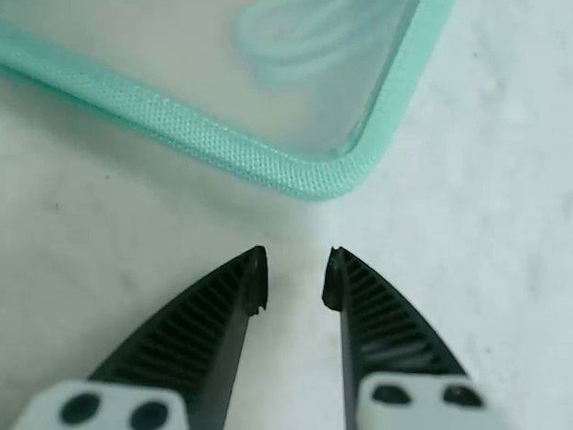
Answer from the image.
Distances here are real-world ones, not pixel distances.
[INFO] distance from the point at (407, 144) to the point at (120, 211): 0.121 m
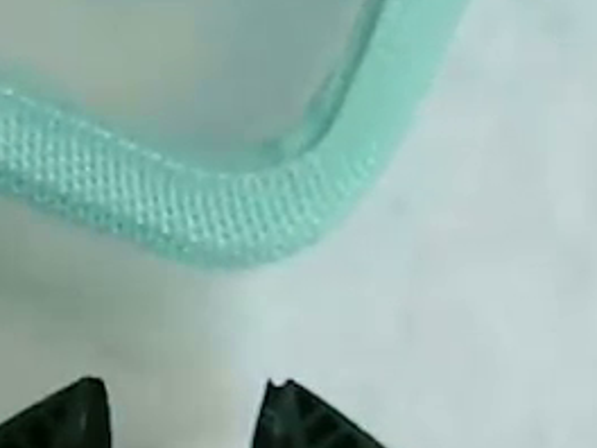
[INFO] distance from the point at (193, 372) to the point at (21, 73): 0.058 m
